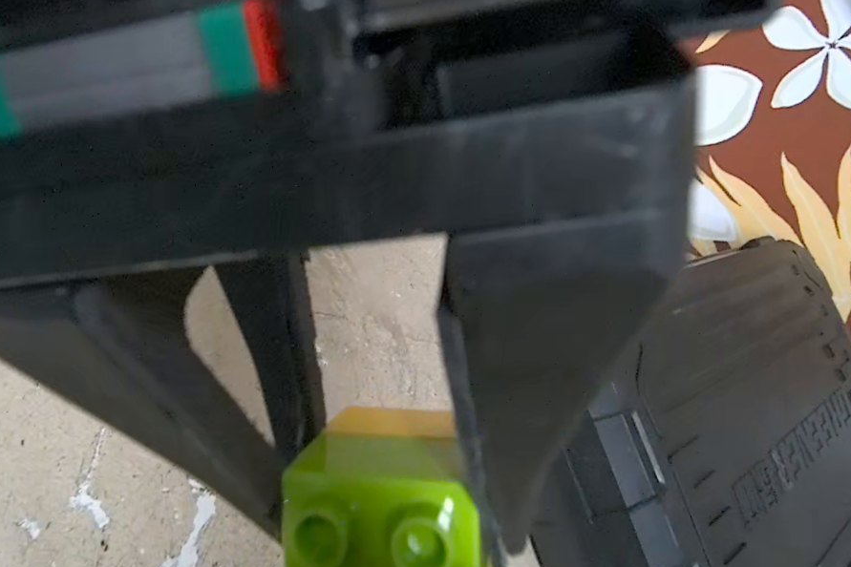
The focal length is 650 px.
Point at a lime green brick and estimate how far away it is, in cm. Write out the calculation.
Pixel: (383, 525)
Edges: (286, 551), (484, 551)
Size in pixels = 484 - 286 = 198 px
True size ≈ 3.0 cm
Depth = focal length × true size / size in pixels = 650 × 3.0 / 198 = 9.8 cm
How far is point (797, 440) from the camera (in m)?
0.39
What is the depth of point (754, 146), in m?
0.55
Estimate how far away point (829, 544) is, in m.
0.37
